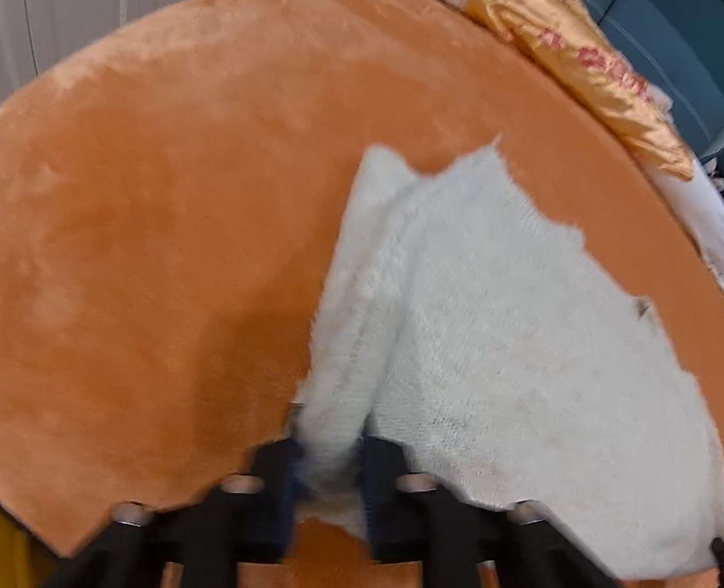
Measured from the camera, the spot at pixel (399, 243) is 18 cm away.
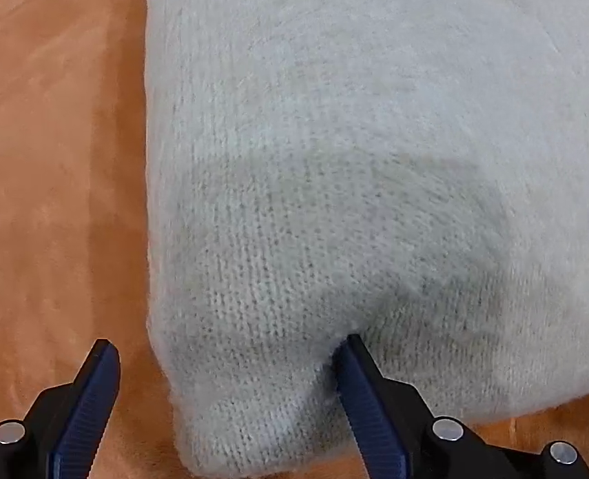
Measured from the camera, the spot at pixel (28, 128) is 18 cm away.
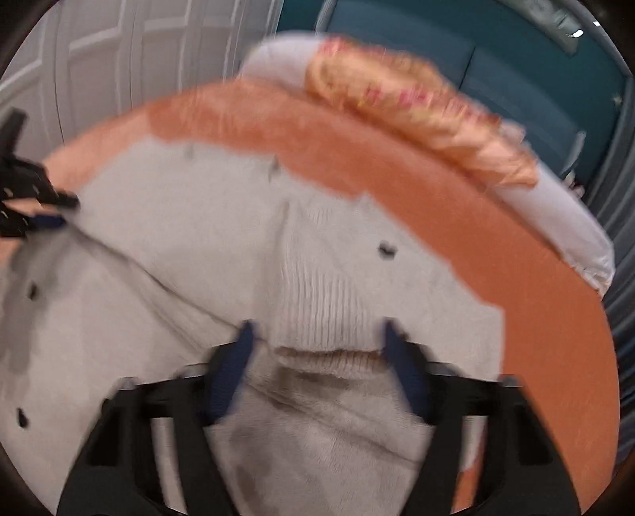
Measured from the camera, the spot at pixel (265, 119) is 46 cm away.
